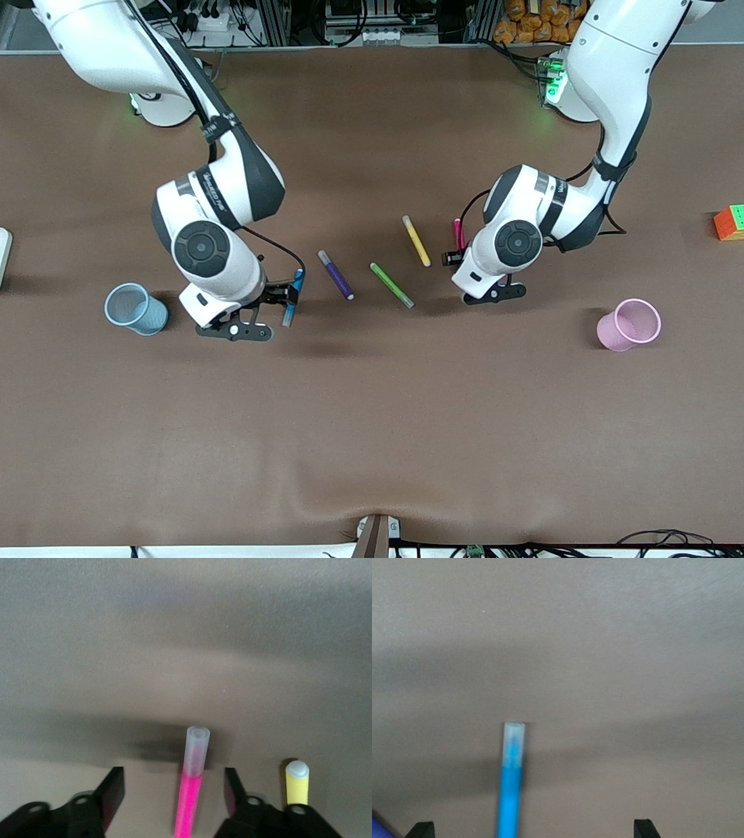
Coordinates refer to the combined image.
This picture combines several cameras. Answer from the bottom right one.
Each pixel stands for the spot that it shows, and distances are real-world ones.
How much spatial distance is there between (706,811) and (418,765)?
0.247 meters

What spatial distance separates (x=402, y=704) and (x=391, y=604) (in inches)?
2.93

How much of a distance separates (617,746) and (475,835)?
144 millimetres

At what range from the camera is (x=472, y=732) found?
0.878 ft

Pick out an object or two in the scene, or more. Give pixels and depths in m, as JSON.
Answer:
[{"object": "marker", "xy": [509, 806], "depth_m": 0.272}]

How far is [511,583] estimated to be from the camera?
0.802 feet

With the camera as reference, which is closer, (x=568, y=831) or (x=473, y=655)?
(x=473, y=655)

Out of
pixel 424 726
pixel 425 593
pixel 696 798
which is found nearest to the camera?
pixel 425 593

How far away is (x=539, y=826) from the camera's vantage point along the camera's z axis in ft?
0.946

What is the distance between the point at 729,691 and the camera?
269 mm

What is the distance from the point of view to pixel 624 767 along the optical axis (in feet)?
0.916

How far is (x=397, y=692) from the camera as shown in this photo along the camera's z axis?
10.17 inches

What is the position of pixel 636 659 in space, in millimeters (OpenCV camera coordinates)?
(60, -29, 260)

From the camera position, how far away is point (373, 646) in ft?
0.820

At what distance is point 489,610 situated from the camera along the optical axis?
9.77 inches

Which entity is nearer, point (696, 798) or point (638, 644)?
point (638, 644)

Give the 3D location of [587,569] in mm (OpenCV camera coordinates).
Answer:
(21, -93, 244)

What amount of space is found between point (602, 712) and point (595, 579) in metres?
0.101
